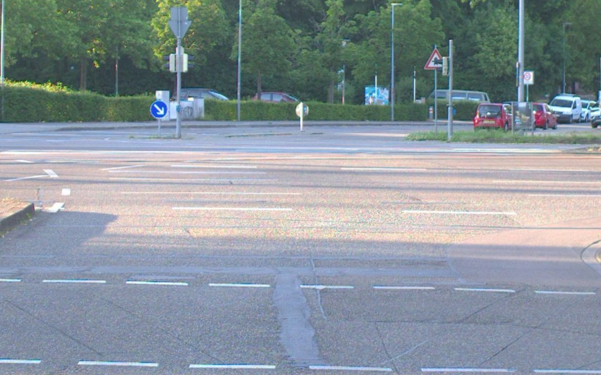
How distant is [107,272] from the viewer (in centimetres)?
1680

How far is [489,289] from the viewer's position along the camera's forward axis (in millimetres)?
16301

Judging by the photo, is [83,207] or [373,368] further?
[83,207]

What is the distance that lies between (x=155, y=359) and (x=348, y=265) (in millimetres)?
6364

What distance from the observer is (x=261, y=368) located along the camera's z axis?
11452 mm

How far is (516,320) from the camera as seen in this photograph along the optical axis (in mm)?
14317

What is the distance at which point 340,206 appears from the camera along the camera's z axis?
25.8m

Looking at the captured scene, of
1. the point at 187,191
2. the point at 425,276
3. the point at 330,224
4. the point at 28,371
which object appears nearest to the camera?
the point at 28,371

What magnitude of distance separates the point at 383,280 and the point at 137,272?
2.15 metres

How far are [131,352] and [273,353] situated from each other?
2.94 ft

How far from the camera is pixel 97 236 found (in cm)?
2057

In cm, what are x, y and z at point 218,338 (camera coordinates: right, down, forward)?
(-54, 100, 1283)

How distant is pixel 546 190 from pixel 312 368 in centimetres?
1836

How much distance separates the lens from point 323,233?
2191 centimetres

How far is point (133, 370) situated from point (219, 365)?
2.01 ft

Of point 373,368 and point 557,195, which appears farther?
point 557,195

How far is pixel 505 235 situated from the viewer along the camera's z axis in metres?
22.0

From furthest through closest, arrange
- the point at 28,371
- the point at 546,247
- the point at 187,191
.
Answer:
1. the point at 187,191
2. the point at 546,247
3. the point at 28,371

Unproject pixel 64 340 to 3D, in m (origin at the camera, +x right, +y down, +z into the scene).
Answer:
(-1.54, 0.99, 12.56)

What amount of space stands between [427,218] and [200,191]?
196 inches

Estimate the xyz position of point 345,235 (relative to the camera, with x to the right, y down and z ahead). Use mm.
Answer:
(499, 531, 21443)

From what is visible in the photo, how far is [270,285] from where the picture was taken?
1618 cm

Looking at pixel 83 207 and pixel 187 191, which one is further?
pixel 187 191
